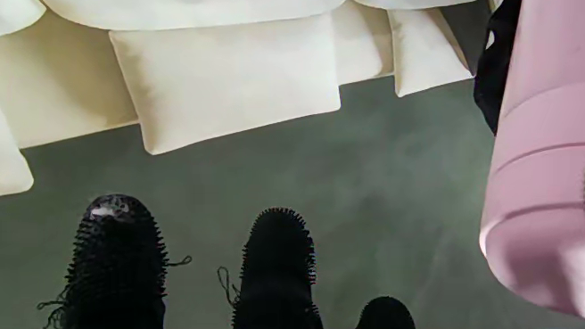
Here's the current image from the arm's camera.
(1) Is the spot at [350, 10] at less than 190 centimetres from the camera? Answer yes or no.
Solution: yes
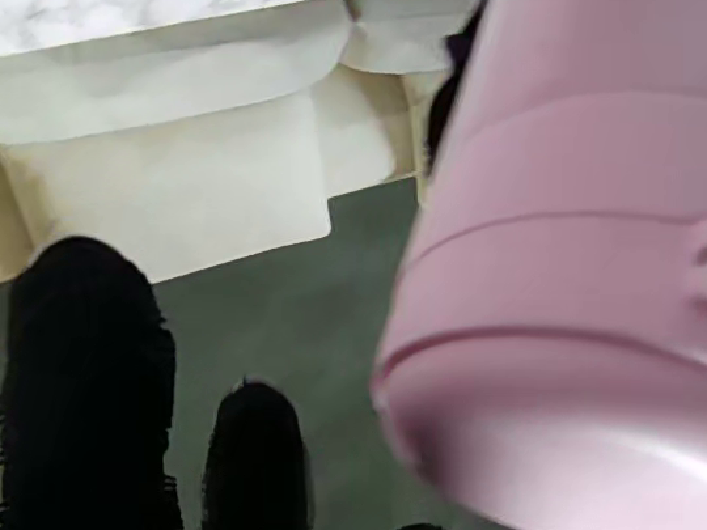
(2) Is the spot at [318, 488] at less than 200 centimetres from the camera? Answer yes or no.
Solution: yes
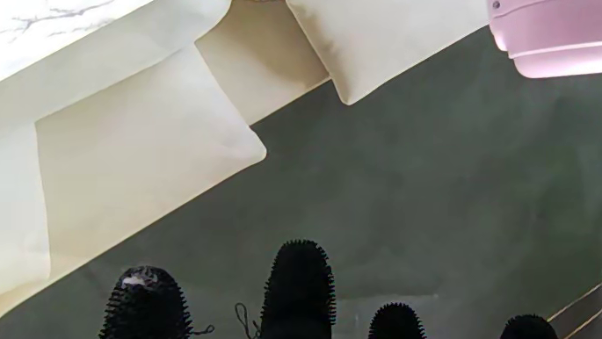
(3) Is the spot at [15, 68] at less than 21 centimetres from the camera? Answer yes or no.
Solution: no
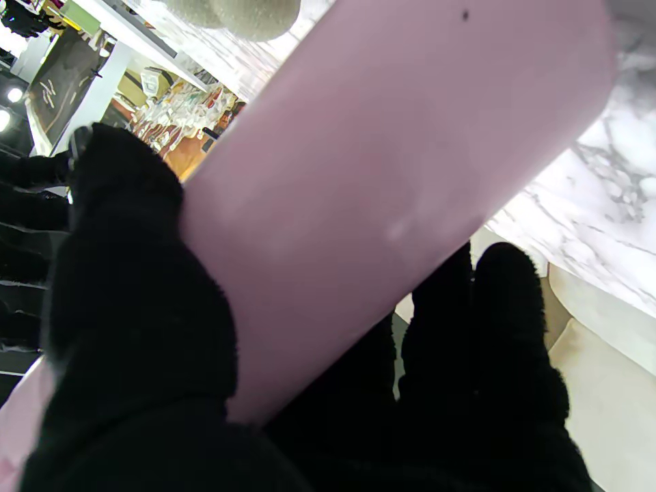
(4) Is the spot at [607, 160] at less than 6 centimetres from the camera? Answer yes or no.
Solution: no
